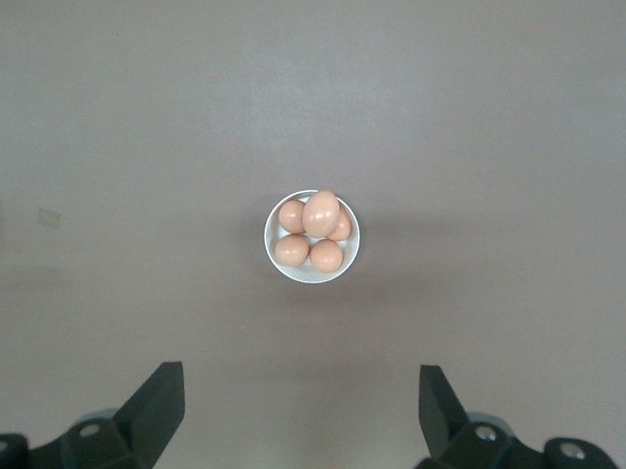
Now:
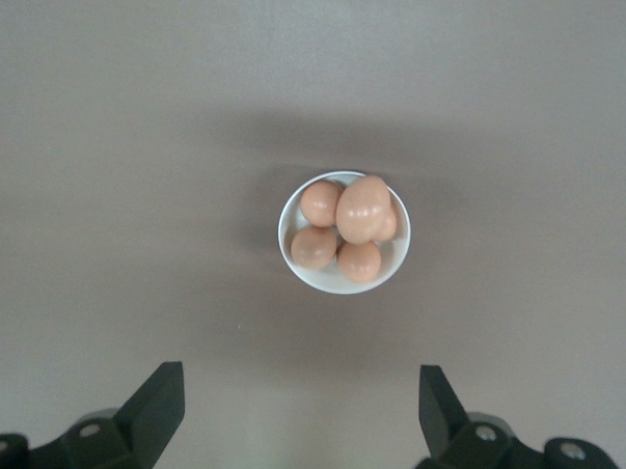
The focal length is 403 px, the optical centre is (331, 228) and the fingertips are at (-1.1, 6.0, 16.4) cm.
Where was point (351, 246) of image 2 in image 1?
[317, 245]
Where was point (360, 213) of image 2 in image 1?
[318, 216]
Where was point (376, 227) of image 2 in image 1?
[330, 226]
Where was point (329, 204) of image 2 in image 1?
[297, 214]
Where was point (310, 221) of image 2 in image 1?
[287, 229]
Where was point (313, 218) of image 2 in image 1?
[287, 226]
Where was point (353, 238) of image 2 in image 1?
[315, 235]
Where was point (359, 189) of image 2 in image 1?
[315, 198]
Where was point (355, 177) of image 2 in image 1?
[314, 193]
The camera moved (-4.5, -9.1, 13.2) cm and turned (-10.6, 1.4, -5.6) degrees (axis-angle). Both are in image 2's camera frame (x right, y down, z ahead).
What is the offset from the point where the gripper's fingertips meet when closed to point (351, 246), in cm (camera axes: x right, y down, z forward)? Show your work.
In image 1: (317, 245)
Lens distortion: small
With the camera's turn undone = (317, 245) rotated by (10.6, -1.4, 5.6) degrees = (309, 168)
Disparity in y = 168 - 246 = -78 px
Pixels from centre = 168 - 228 = -60 px
Depth = (focal length * move down - pixels from centre * move ahead) / disparity = (403 * (-9.1) - (-60) * 13.2) / (-78) = (-3667.3 - (-792)) / (-78) = -2875.3 / (-78) = 36.9 cm
Right of the camera = (x - centre x) * depth / focal length = (351 - 331) * 36.9 / 403 = 1.8 cm
Down from the camera = (y - centre y) * depth / focal length = (246 - 228) * 36.9 / 403 = 1.6 cm
From the fingertips = (right, down, depth) - fingertips = (1.8, 1.6, 36.9) - (-1.1, 6.0, 16.4) = (2.9, -4.4, 20.5) cm
Between the fingers? no
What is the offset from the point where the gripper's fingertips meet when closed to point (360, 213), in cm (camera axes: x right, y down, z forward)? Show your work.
In image 1: (318, 216)
Lens distortion: small
With the camera's turn undone = (318, 216) rotated by (10.6, -1.4, 5.6) degrees = (313, 138)
Disparity in y = 138 - 213 = -75 px
Pixels from centre = 138 - 228 = -90 px
Depth = (focal length * move down - pixels from centre * move ahead) / disparity = (403 * (-9.1) - (-90) * 13.2) / (-75) = (-3667.3 - (-1188)) / (-75) = -2479.3 / (-75) = 33.1 cm
Right of the camera = (x - centre x) * depth / focal length = (360 - 331) * 33.1 / 403 = 2.4 cm
Down from the camera = (y - centre y) * depth / focal length = (213 - 228) * 33.1 / 403 = -1.2 cm
From the fingertips = (right, down, depth) - fingertips = (2.4, -1.2, 33.1) - (-1.1, 6.0, 16.4) = (3.5, -7.2, 16.7) cm
Between the fingers? no
